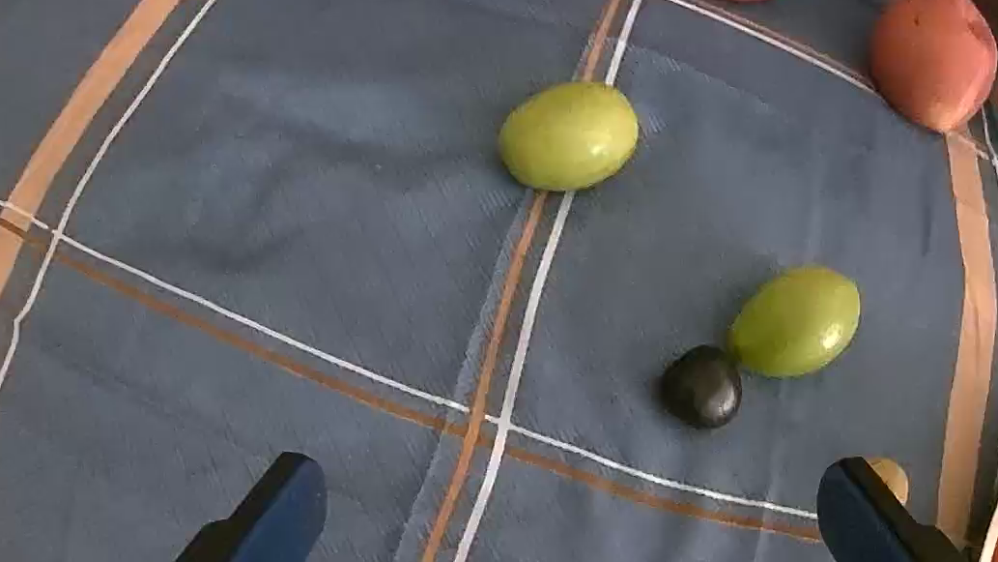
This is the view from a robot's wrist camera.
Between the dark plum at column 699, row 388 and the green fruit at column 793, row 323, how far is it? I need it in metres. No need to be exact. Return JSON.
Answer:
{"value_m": 0.04}
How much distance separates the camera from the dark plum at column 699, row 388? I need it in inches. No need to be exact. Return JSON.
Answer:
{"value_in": 8}
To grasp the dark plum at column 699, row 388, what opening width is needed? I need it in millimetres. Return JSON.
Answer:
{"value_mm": 29}
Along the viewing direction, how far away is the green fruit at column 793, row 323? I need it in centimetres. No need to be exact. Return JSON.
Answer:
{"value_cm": 20}
